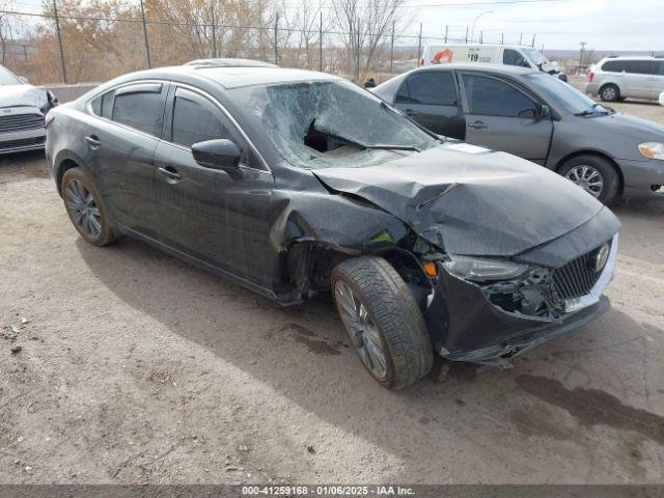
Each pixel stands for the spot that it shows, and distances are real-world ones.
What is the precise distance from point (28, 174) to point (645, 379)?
790 centimetres

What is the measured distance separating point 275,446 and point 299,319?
121 cm

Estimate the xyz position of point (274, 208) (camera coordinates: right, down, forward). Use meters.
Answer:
(-0.35, -0.25, 3.15)

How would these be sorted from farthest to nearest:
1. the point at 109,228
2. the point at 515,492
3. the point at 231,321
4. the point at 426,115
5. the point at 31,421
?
the point at 426,115, the point at 109,228, the point at 231,321, the point at 31,421, the point at 515,492

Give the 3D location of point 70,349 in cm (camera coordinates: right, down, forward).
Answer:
(-168, 64, 332)

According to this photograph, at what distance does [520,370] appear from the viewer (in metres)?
3.11

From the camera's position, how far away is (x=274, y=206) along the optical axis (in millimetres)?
3150

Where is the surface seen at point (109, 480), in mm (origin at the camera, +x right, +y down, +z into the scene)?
(-1013, 1055, 2359)

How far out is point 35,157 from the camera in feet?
28.7

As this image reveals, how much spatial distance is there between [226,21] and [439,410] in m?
20.1

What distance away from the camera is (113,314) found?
3750 millimetres

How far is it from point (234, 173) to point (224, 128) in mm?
368

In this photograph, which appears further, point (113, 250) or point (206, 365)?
point (113, 250)

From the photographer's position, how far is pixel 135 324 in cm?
362

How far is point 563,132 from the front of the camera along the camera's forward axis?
6.07 m

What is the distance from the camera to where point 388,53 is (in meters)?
25.6

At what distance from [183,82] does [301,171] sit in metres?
1.37

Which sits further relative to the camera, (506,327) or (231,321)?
(231,321)

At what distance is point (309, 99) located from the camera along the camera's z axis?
381 cm

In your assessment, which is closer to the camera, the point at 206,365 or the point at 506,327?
the point at 506,327

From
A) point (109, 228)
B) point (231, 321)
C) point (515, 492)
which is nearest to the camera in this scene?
point (515, 492)

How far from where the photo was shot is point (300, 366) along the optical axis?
3.16 meters

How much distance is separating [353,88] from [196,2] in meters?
17.7
